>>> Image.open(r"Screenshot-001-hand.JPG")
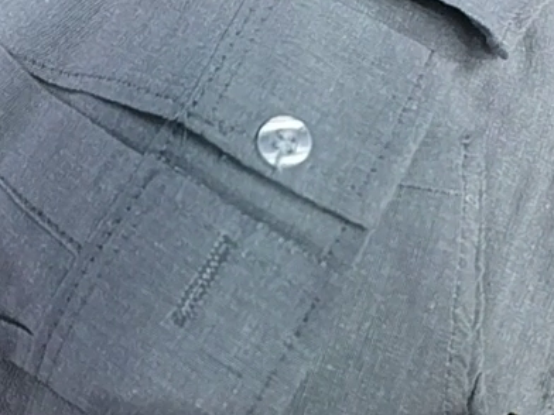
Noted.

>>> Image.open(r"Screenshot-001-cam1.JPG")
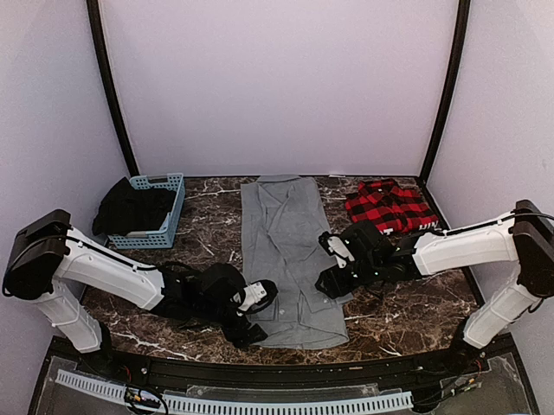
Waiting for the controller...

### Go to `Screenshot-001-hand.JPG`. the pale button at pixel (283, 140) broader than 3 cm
No

